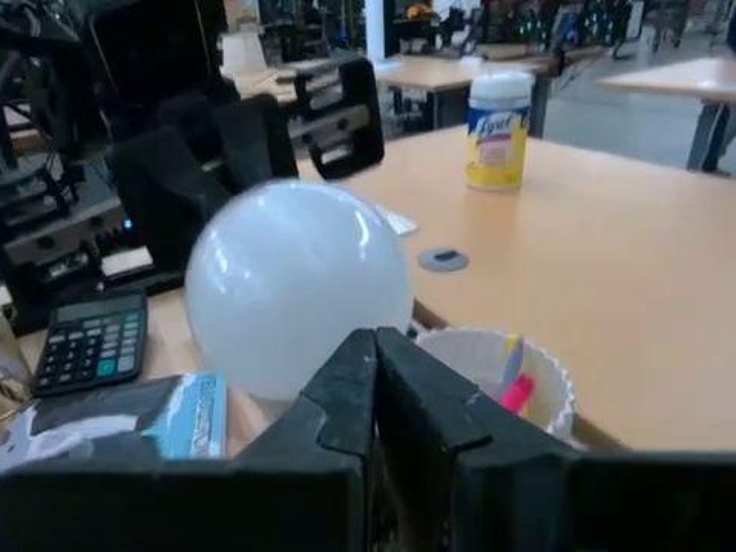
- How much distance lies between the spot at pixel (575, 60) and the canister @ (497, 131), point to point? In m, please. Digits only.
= 2.528
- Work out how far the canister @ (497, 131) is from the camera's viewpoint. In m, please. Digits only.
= 0.918
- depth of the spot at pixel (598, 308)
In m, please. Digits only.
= 0.613
